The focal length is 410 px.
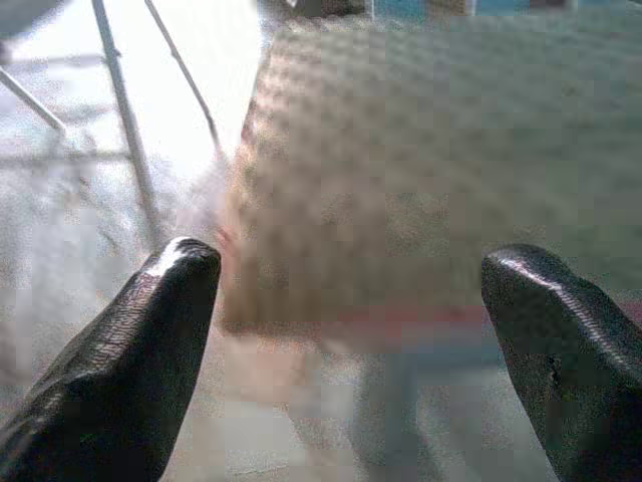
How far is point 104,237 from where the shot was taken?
73.4 centimetres

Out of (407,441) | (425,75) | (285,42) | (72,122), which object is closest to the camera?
(425,75)

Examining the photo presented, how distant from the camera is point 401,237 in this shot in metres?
0.173

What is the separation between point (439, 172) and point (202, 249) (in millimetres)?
123

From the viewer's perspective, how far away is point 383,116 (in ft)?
0.662

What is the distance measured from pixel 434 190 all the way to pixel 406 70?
8.3 centimetres

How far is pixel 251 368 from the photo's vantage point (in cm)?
56.3

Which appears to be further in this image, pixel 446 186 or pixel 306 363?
pixel 306 363

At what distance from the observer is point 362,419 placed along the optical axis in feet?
1.660

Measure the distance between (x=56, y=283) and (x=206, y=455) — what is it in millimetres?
404

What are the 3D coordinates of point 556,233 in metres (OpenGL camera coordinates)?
(0.094, 0.004, -0.168)

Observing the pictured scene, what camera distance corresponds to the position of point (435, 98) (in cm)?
20.6

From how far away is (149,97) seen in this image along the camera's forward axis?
3.246 ft

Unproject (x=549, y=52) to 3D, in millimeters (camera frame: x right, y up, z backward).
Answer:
(121, 103, -222)

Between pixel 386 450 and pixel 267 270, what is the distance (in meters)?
0.396

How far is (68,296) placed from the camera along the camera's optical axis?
2.176 feet

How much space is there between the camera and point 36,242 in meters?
0.743

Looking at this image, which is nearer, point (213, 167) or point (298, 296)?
point (298, 296)

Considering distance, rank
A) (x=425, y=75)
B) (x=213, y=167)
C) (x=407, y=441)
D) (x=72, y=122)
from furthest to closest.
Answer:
(x=72, y=122) > (x=213, y=167) > (x=407, y=441) > (x=425, y=75)

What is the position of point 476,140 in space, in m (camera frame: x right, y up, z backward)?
(0.070, 0.048, -0.189)

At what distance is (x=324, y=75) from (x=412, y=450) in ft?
1.427

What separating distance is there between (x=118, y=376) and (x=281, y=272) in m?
0.119

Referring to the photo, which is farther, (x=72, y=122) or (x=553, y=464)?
(x=72, y=122)
